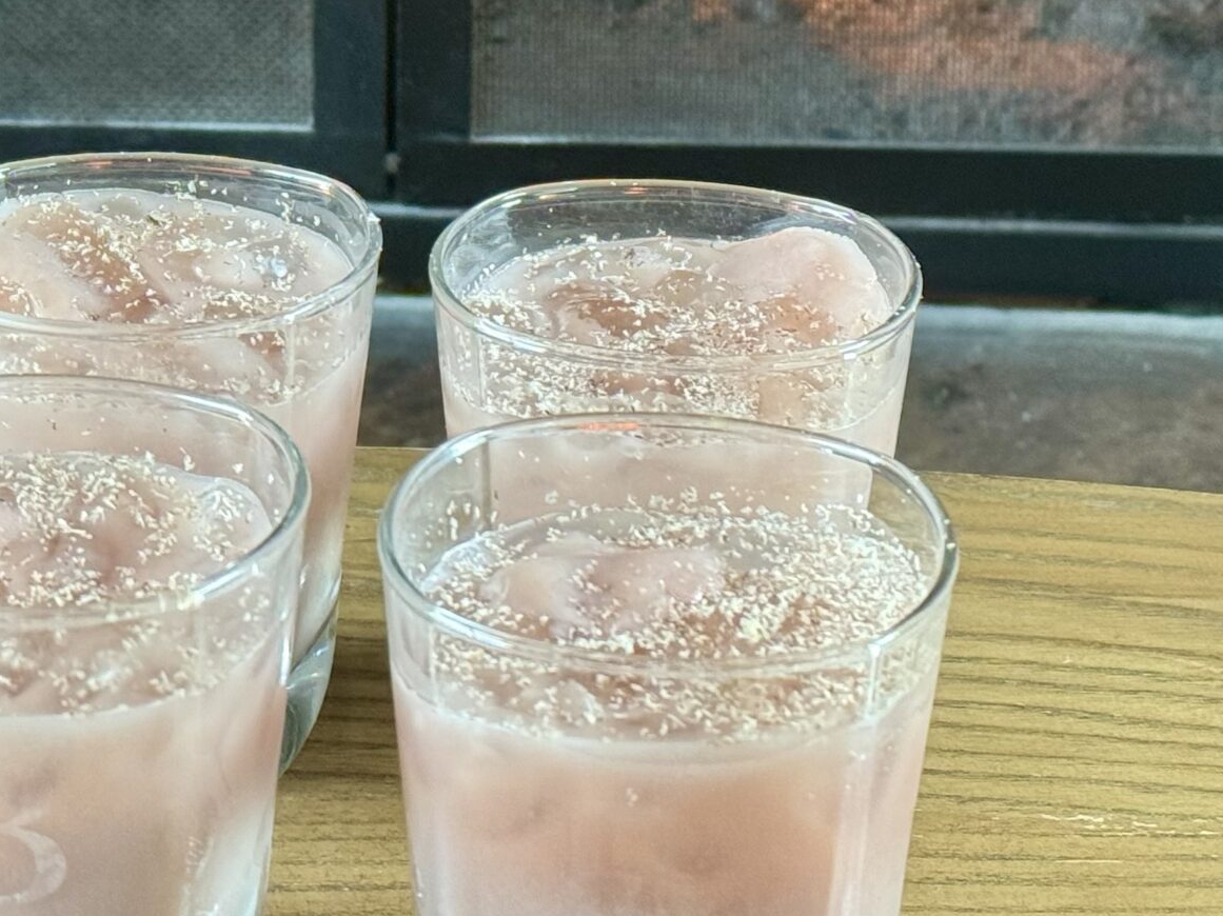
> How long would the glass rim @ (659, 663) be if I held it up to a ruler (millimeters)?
About 83 millimetres
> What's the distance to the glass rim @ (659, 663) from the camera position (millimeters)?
About 408 millimetres
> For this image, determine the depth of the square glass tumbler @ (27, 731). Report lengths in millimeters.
About 424 millimetres
